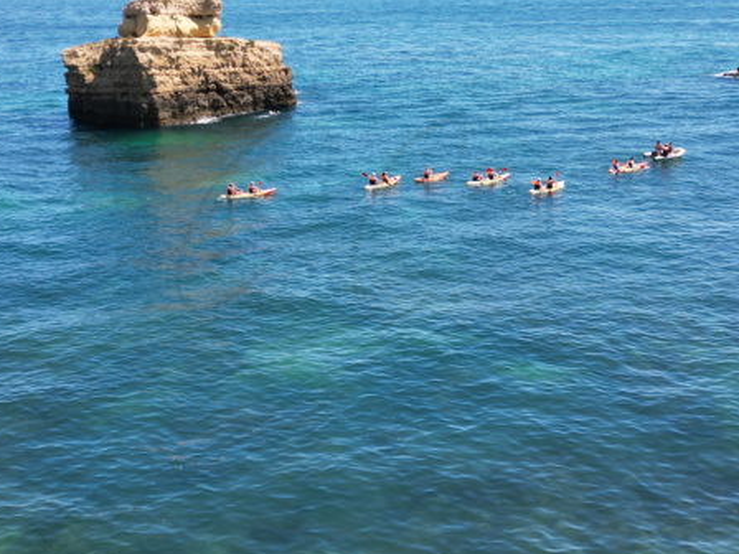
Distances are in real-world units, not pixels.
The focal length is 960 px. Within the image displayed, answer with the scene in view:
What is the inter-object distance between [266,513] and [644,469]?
9.63m

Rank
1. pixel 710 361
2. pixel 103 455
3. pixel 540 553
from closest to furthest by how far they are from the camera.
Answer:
1. pixel 540 553
2. pixel 103 455
3. pixel 710 361

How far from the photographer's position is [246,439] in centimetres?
2661

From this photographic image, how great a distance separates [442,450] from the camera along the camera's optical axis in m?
25.8

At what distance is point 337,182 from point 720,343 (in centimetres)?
2974

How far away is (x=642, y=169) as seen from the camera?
196 feet

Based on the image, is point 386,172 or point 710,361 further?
point 386,172

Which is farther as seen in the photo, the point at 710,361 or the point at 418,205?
the point at 418,205

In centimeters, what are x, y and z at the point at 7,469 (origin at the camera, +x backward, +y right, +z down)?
(-2495, -949, 504)

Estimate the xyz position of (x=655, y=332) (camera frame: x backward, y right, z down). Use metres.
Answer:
(-33.78, 9.97, 1.93)

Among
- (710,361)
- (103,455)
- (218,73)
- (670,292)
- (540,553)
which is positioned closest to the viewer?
(540,553)

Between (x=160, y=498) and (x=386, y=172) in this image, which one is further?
(x=386, y=172)

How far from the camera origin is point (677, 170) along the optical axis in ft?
195

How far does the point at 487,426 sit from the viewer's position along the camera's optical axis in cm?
2717

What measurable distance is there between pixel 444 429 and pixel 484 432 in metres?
1.10

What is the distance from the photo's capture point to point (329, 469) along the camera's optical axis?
24950 mm

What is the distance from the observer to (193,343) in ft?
110

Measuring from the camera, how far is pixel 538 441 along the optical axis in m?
26.2

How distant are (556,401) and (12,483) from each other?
15.3 m

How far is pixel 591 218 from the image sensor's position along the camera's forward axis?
49.6 meters

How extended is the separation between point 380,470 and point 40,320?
16578 millimetres

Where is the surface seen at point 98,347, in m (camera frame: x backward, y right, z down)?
(-32.99, -9.39, 2.43)

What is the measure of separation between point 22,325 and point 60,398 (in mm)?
6840
